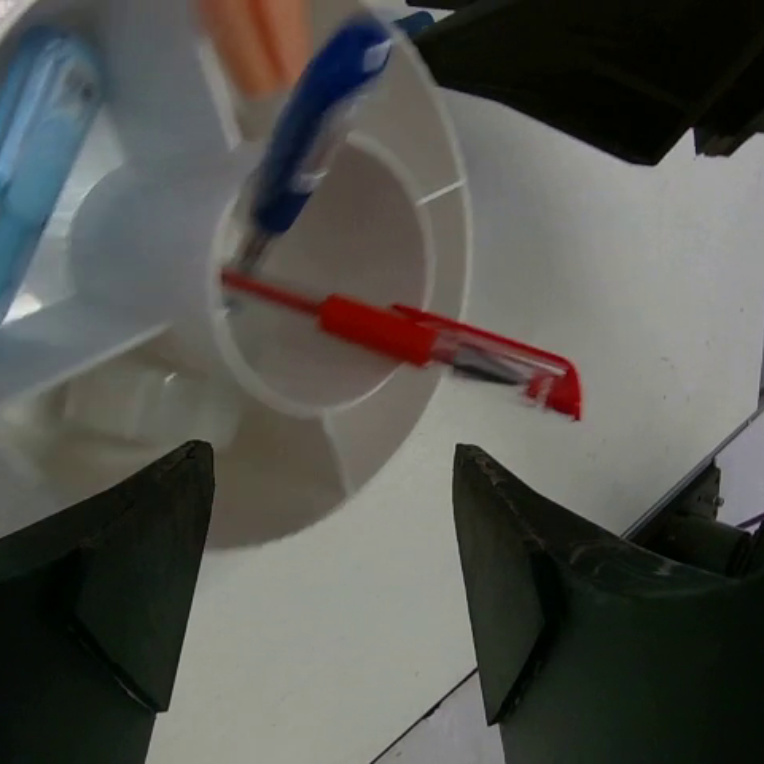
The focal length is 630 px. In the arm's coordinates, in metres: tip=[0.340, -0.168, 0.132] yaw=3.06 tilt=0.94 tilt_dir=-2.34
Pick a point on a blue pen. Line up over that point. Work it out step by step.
Blue pen: at (312, 126)
Where the gripper would land: (133, 381)
Error right in the picture ≈ -0.013 m (as if seen from straight overhead; perspective puts the point's pixel right of the landing spot)
Error up in the picture ≈ 0.071 m
Picture right, in the arm's axes = (cos(yaw), sin(yaw)) = (cos(3.06), sin(3.06)) = (-0.997, 0.082)
Picture up, in the arm's axes = (-sin(yaw), cos(yaw)) = (-0.082, -0.997)
Move = error right × picture right + error up × picture up = -0.013 × (-0.997, 0.082) + 0.071 × (-0.082, -0.997) = (0.007, -0.072) m
Goal = tip + move = (0.340, -0.168) + (0.007, -0.072) = (0.347, -0.240) m
Length of the move = √(0.007² + (-0.072)²) = 0.072 m
Lined up before moving (within 0.02 m)? 0.072 ≥ 0.02, so no
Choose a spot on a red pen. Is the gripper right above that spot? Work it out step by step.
Red pen: at (408, 335)
Where the gripper would land: (133, 381)
Error right in the picture ≈ 0.014 m
Error up in the picture ≈ 0.030 m
Picture right, in the arm's axes = (cos(yaw), sin(yaw)) = (cos(3.06), sin(3.06)) = (-0.997, 0.082)
Picture up, in the arm's axes = (-sin(yaw), cos(yaw)) = (-0.082, -0.997)
Move = error right × picture right + error up × picture up = 0.014 × (-0.997, 0.082) + 0.030 × (-0.082, -0.997) = (-0.016, -0.029) m
Goal = tip + move = (0.340, -0.168) + (-0.016, -0.029) = (0.324, -0.197) m
Length of the move = √((-0.016)² + (-0.029)²) = 0.033 m
Lined up (within 0.02 m)? 0.033 ≥ 0.02, so no
